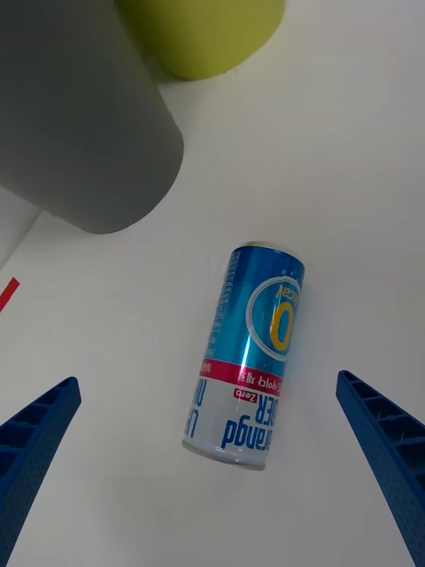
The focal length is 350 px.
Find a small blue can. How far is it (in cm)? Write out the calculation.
Pixel: (252, 354)
Opposite edges: (221, 461), (274, 248)
Apparent size = √((274 − 221)² + (461 − 248)²) = 219 px
Actual size ≈ 12.8 cm
Depth = focal length × actual size / apparent size = 350 × 12.8 / 219 = 20.5 cm
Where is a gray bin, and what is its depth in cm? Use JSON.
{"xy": [80, 125], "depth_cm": 25.0}
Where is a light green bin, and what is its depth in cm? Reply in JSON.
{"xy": [202, 33], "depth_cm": 34.3}
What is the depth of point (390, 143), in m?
0.265
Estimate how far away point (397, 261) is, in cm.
23.1
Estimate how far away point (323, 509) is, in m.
0.197
